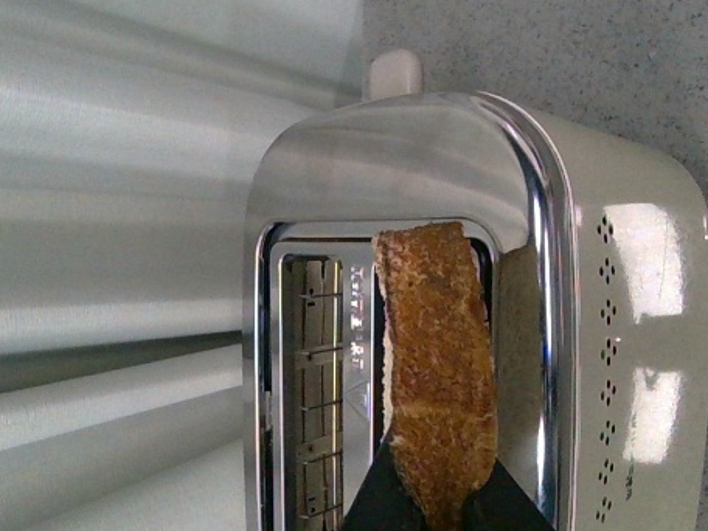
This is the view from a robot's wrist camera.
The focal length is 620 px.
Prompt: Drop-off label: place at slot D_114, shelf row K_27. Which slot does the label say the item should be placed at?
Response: The label says it should be placed at slot D_114.

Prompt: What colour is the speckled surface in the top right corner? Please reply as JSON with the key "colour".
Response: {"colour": "grey"}

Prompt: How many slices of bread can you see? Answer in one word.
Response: One

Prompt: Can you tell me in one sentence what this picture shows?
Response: A dark gripper holds a browned slice of bread over one slot of a shiny metal and cream toaster, with pale folded fabric beside it.

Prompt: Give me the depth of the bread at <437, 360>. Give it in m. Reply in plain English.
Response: Somewhere near 0.082m.

